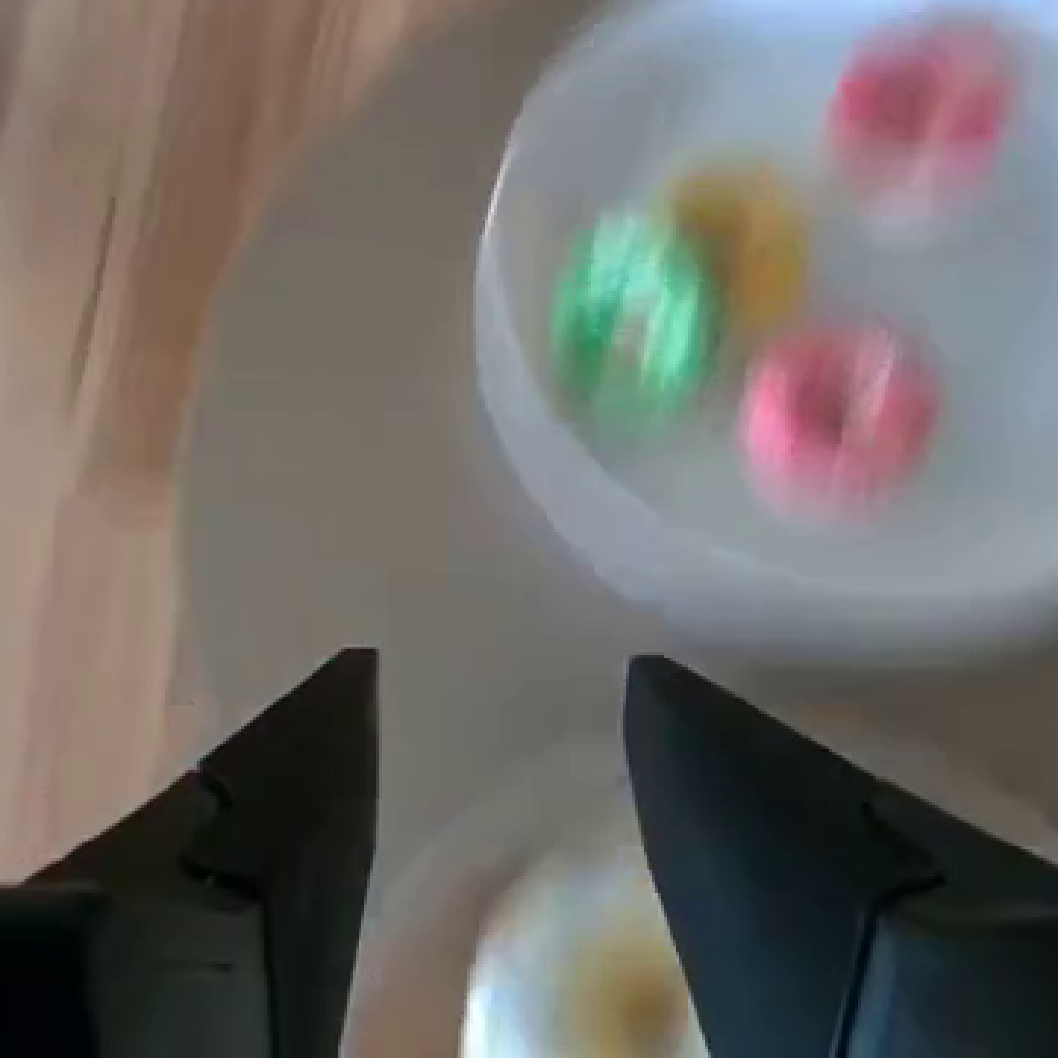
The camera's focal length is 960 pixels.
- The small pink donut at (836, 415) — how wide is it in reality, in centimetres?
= 5.1
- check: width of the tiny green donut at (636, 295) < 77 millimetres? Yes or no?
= yes
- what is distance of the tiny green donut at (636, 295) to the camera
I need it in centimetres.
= 27.3
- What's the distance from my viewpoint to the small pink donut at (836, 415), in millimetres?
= 252
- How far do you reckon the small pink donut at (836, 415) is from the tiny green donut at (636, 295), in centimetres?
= 6.5
